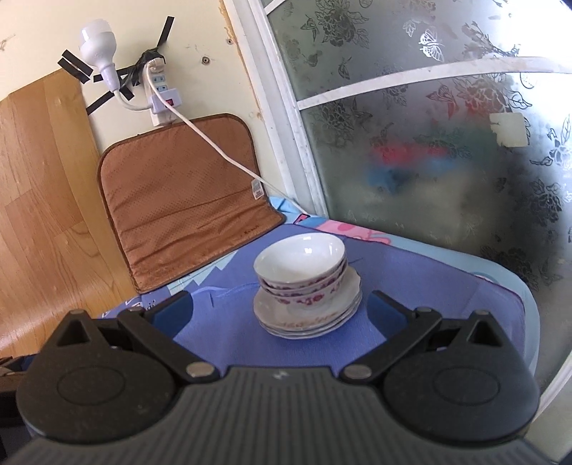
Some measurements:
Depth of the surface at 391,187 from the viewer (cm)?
I'd say 50.5 centimetres.
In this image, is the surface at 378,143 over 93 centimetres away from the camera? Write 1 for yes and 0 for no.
0
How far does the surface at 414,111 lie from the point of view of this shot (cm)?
37.3 centimetres.
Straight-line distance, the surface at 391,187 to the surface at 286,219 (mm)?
It's about 243 millimetres.
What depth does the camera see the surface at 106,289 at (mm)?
It's 483 millimetres away.
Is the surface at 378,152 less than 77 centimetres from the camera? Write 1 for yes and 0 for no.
1
